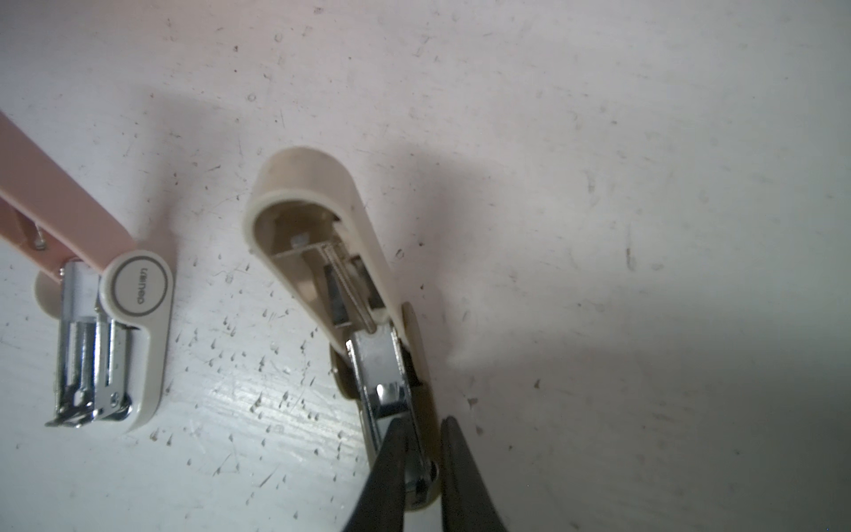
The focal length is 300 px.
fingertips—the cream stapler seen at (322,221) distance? 6.9 centimetres.
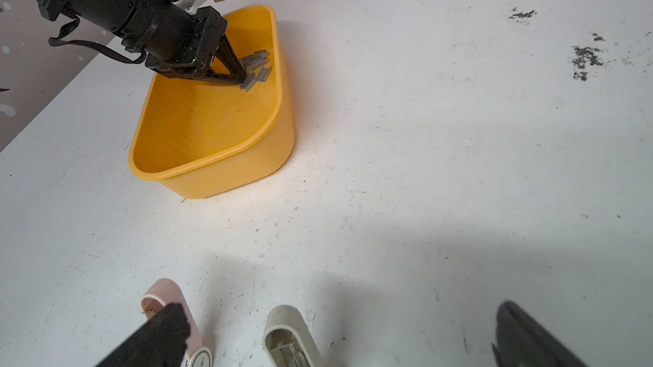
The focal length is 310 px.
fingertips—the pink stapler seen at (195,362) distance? 19.2 centimetres.
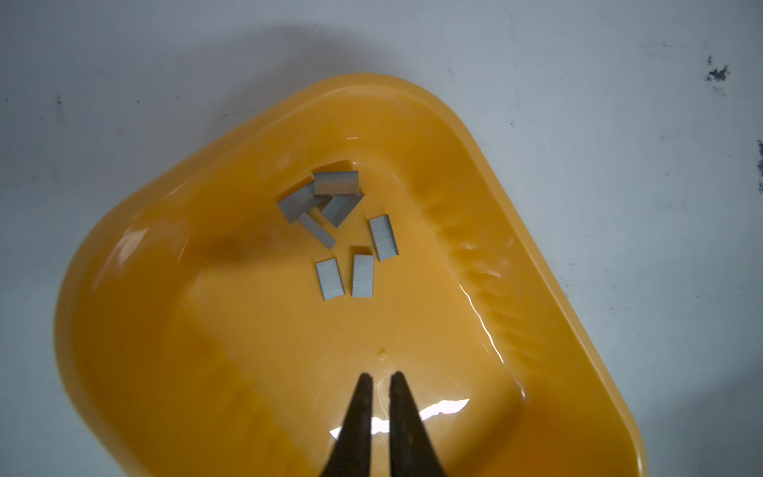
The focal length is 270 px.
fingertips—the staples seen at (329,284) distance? 7.4 centimetres.
